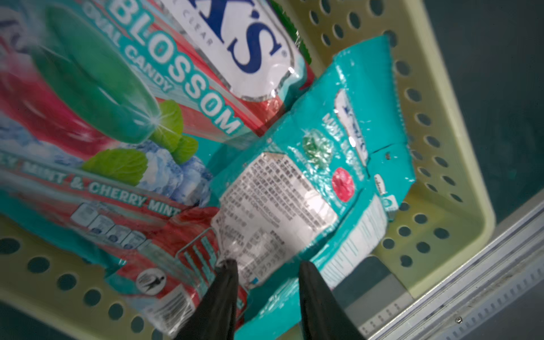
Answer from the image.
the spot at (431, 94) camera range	9cm
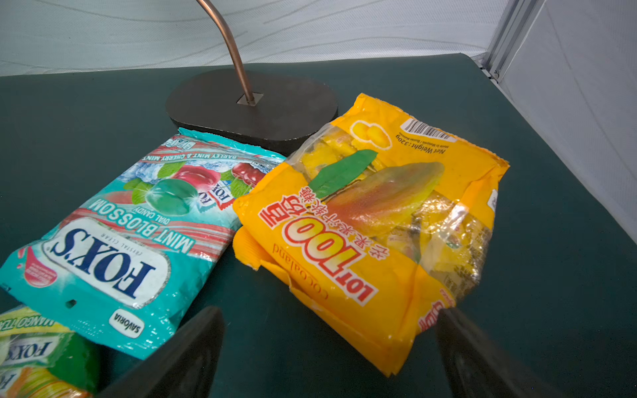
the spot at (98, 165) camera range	24cm
